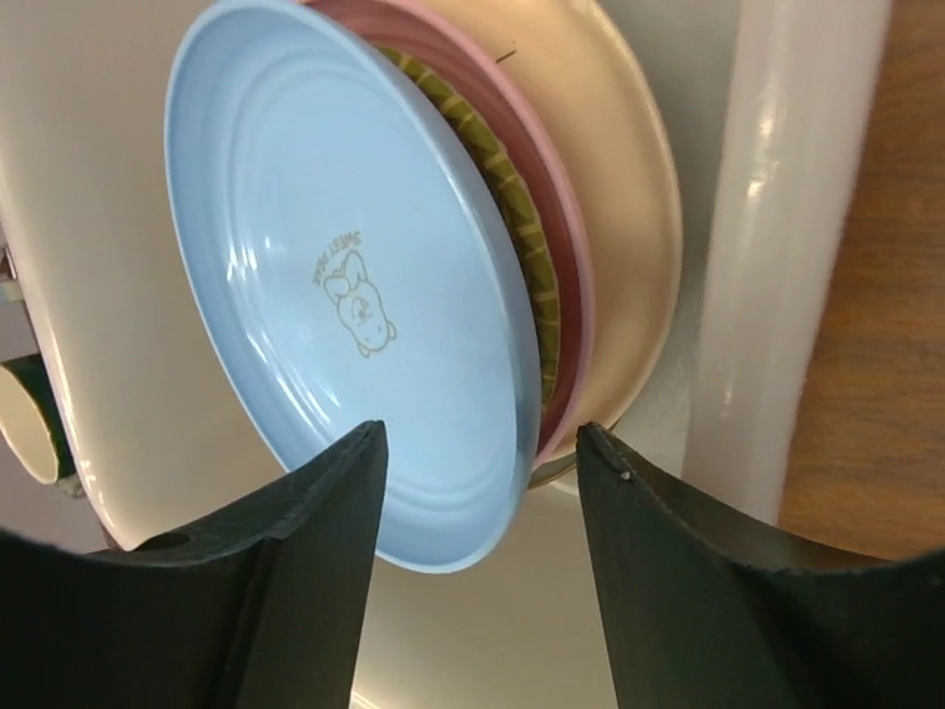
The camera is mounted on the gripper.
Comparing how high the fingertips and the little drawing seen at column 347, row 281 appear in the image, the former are lower.
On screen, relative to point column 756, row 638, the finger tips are higher.
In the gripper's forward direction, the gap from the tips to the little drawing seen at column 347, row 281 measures 8.1 cm.
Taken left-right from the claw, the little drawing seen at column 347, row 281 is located 5.0 cm to the left.
